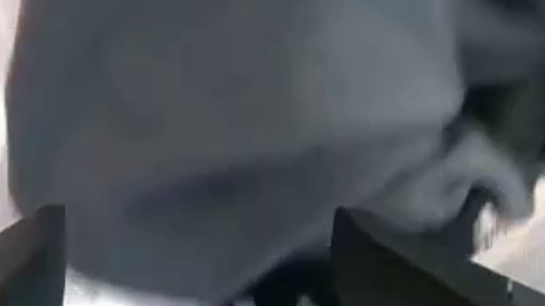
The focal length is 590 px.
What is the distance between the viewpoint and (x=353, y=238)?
0.103 m

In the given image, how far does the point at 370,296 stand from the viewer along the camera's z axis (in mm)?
98

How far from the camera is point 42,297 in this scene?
0.266ft

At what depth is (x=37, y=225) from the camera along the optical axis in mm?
87

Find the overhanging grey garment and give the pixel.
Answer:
[299,28]

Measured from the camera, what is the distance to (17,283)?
7.0 centimetres

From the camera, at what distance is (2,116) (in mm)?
307
